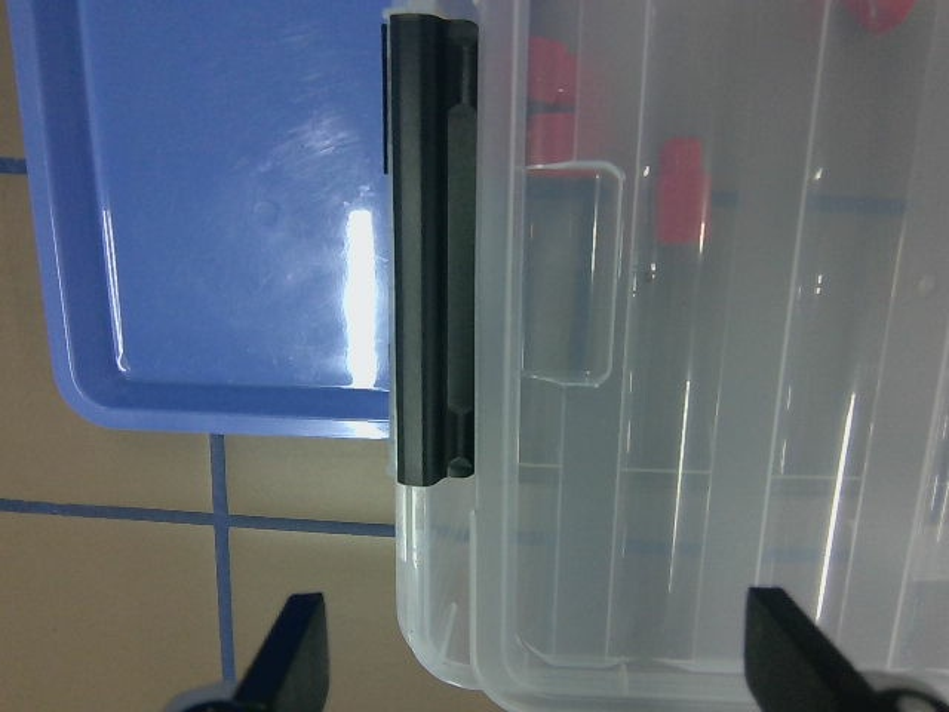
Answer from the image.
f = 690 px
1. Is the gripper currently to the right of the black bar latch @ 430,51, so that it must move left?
Yes.
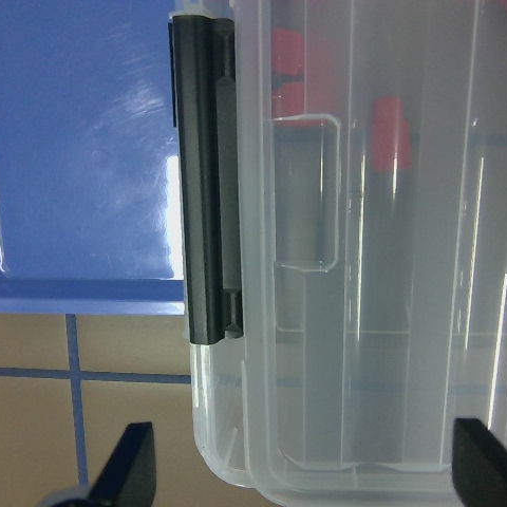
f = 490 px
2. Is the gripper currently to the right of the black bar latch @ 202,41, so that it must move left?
Yes.
